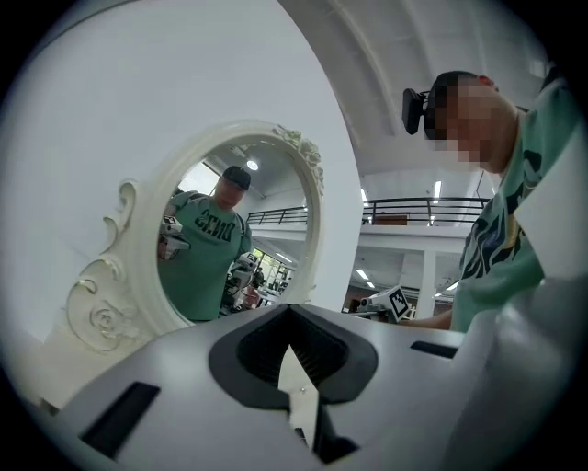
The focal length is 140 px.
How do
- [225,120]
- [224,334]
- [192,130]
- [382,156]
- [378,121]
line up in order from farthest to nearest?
[382,156] → [378,121] → [225,120] → [192,130] → [224,334]

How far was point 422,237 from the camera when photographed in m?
2.002

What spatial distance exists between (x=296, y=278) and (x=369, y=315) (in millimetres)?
286

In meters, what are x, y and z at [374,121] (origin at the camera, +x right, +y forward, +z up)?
(2.296, 2.918, 3.214)

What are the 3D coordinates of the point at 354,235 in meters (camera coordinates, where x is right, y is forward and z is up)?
(0.452, 0.973, 0.005)

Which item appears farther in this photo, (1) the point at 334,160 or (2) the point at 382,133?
(2) the point at 382,133

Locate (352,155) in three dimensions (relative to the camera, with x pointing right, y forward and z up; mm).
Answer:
(460, 940, 619)

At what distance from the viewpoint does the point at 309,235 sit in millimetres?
530

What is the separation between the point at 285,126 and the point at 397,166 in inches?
191.81

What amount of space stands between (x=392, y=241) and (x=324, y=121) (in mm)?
2644

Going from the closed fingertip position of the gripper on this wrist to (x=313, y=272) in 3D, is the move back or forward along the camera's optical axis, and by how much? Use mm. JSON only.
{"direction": "forward", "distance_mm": 395}

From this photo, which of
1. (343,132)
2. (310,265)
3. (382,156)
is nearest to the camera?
(310,265)

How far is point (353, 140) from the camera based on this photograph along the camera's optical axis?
11.747 feet

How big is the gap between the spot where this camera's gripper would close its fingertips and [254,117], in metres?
0.415

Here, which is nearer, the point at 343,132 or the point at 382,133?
the point at 343,132

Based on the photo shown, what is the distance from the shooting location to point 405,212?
2.660 meters

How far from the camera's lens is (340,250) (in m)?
0.736

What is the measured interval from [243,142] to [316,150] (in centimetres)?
26.4

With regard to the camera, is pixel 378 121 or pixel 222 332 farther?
pixel 378 121

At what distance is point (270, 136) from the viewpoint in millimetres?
320

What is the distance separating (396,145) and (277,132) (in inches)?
186.37

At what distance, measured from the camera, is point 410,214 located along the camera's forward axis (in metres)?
2.582

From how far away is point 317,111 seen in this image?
1.718 feet

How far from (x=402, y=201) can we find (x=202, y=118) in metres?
3.838

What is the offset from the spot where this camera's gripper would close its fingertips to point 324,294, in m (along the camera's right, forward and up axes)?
(0.142, 0.503, -0.224)

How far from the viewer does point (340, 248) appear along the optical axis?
0.734m

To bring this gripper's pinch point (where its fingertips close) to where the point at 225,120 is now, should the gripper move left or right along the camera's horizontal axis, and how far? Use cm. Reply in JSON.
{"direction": "left", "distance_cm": 15.7}
